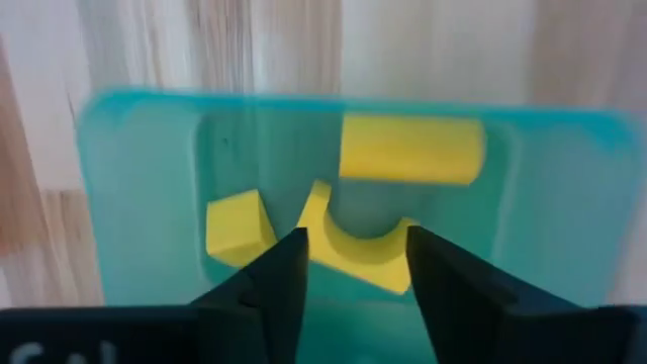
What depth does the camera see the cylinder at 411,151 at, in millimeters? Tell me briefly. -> The estimated depth of the cylinder at 411,151 from the camera is 145 millimeters.
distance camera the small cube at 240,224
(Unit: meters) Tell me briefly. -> Looking through the camera, the small cube at 240,224 is about 0.169 meters away.
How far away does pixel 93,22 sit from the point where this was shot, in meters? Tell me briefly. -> The depth of pixel 93,22 is 0.162 meters.
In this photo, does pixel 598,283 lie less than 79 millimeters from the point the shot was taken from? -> No.
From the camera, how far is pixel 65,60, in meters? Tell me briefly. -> The estimated depth of pixel 65,60 from the camera is 0.168 meters.
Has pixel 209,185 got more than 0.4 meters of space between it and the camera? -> No.
